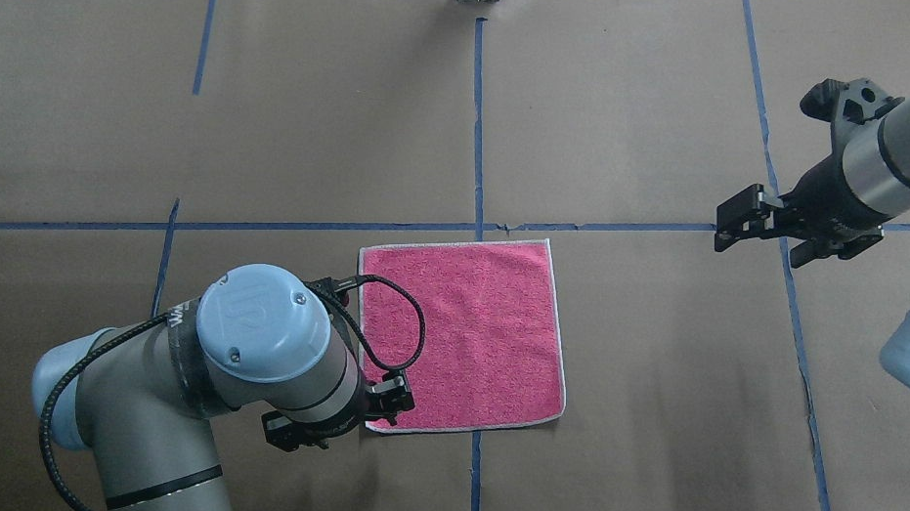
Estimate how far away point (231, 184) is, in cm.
91.6
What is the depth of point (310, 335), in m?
0.449
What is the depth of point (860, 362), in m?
0.834
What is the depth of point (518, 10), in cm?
102.5
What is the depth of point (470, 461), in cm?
79.0
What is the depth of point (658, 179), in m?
0.929
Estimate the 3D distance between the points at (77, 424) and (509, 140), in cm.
66.3
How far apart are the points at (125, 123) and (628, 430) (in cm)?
79.1
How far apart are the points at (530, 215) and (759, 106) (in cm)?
37.7
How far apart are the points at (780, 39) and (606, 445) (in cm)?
66.5
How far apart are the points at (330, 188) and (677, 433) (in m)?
0.544
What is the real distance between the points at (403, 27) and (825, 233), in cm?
68.9
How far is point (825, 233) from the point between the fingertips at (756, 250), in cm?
12.8
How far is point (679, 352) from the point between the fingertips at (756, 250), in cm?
16.5
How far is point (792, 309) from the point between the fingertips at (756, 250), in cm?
16.6
